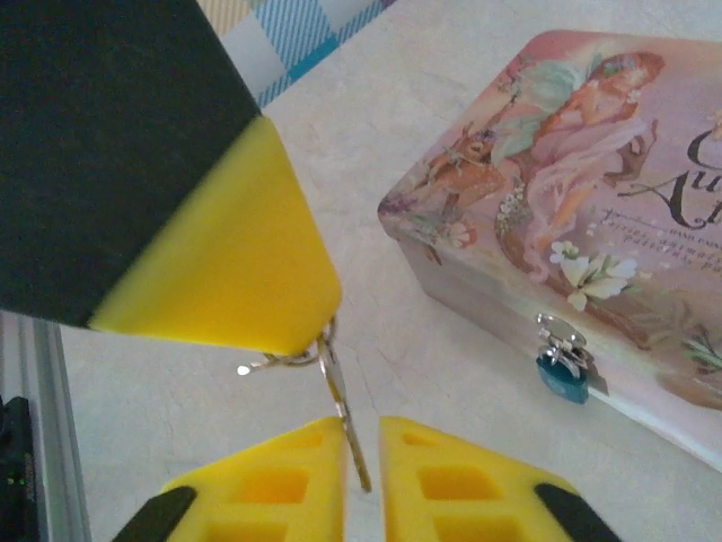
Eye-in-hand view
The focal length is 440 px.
line length the point at (651, 55) to the point at (77, 73) (centimeters): 29
which farther the point at (77, 73) vs the point at (563, 90): point at (563, 90)
farther one between the point at (476, 479) and the point at (589, 428): point at (589, 428)
the point at (670, 149) vs the point at (651, 55) farther: point at (651, 55)
the point at (563, 90) to the point at (670, 149) dist (centimeters): 7
the point at (194, 451) z-depth (centimeters): 32
straight-line distance the point at (589, 428) to the point at (194, 451) (centimeters): 26
